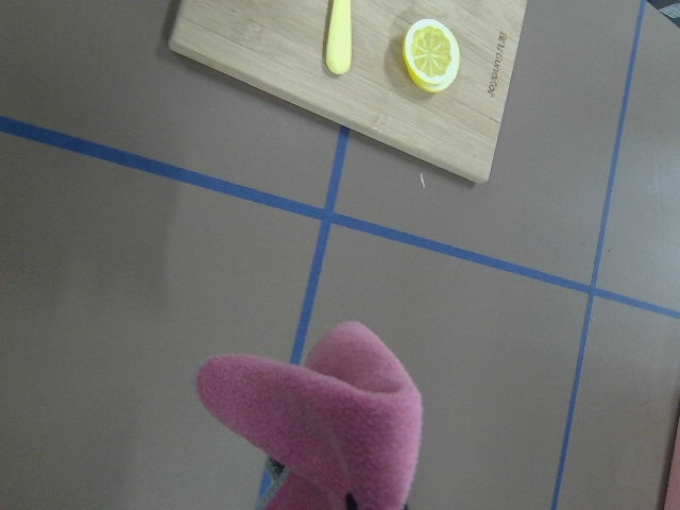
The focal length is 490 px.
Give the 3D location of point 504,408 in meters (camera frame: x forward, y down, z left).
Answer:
(0.560, 0.171, -0.185)

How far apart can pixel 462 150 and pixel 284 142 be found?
0.617ft

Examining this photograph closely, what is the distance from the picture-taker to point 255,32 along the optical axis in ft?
1.267

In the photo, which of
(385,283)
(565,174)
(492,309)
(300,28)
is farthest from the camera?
(565,174)

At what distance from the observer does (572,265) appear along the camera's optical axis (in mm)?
606

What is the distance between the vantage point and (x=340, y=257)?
44.8 centimetres

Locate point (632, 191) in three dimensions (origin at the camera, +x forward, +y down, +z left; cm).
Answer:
(66.3, -8.9, -39.3)

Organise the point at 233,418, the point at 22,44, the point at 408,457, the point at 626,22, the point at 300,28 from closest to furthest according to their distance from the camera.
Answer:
the point at 408,457
the point at 233,418
the point at 22,44
the point at 300,28
the point at 626,22

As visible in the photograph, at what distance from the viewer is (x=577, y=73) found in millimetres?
597

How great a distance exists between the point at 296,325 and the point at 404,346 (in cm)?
11.9

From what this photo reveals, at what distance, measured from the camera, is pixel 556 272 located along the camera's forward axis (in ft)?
1.945

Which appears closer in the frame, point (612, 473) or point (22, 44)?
point (22, 44)

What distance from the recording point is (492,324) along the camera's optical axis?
0.545 metres

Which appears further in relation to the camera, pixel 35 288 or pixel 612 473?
pixel 612 473

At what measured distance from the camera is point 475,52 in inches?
19.61

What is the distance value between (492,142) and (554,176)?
11.9 centimetres

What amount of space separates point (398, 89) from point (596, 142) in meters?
0.316

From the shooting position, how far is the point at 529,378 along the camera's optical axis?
0.578m

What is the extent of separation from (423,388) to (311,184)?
235mm

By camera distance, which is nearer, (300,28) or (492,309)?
(300,28)

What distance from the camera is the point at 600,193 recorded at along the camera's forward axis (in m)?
0.629

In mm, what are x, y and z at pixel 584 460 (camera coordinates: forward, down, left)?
(636, 262, -315)

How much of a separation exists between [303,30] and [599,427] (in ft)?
1.983
